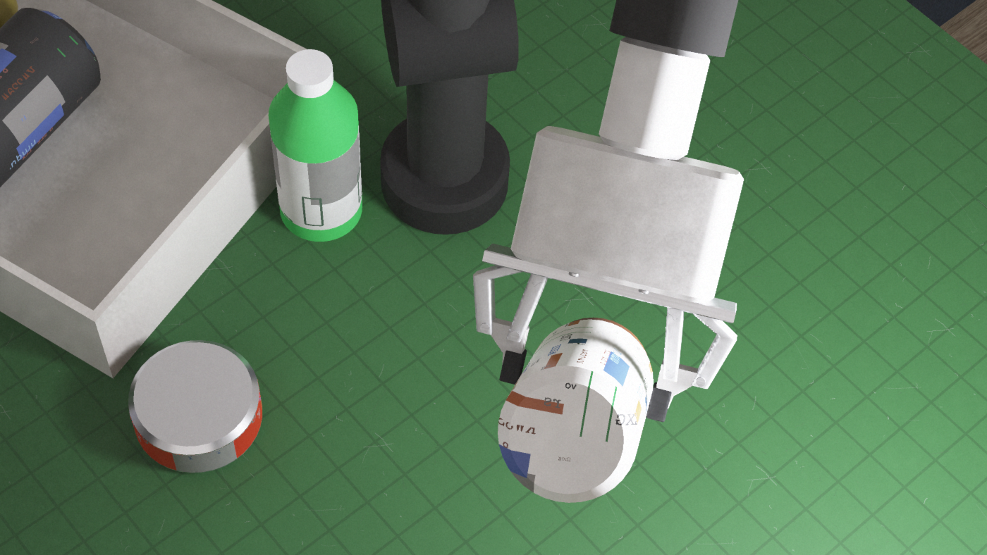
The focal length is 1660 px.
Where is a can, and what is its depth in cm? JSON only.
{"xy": [195, 406], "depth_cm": 108.0}
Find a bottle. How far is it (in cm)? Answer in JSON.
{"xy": [316, 150], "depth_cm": 110.2}
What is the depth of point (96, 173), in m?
1.21
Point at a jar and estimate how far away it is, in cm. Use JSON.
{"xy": [577, 411], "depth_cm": 74.6}
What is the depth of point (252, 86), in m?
1.26
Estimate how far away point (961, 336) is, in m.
1.17
